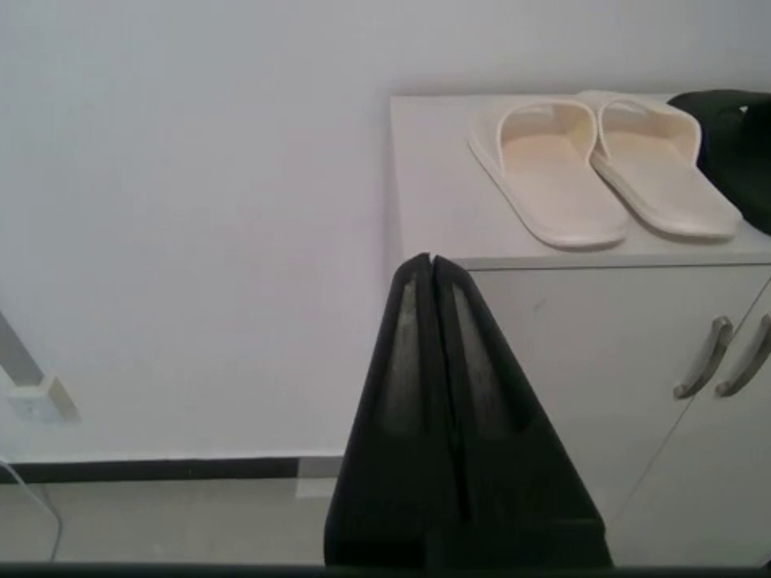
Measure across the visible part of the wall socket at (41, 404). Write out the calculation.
Physical size ~ 7.0 cm
Edges: (17, 412), (67, 396)
Apparent size = sqrt((67 - 17)**2 + (412 - 396)**2) = 52 px
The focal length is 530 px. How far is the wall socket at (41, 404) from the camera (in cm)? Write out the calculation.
Distance = focal length * physical size / apparent size = 530 * 7.0 / 52 = 71.3 cm
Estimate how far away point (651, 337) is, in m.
0.362
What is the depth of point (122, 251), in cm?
60.2
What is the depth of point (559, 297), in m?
0.329
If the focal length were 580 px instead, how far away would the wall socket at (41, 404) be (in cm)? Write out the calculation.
Distance = focal length * physical size / apparent size = 580 * 7.0 / 52 = 78.1 cm
